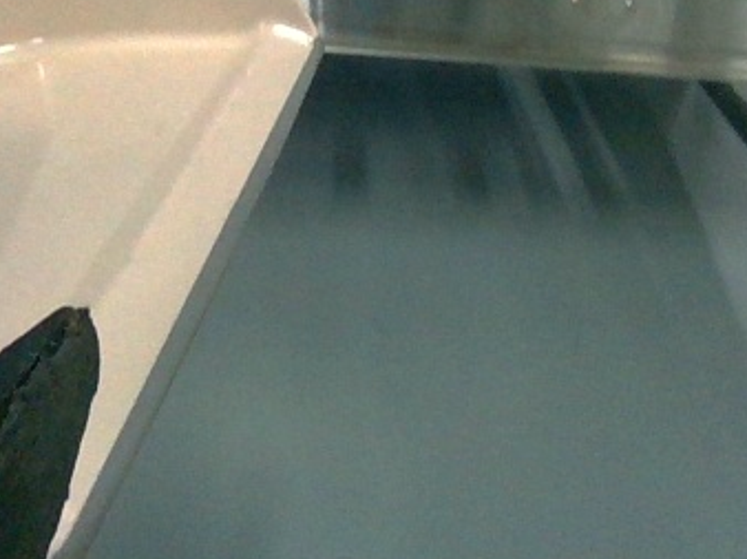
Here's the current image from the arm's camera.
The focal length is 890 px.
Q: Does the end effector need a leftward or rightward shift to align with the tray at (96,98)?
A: left
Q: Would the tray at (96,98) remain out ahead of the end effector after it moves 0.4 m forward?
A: no
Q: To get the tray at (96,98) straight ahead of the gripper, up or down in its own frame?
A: down
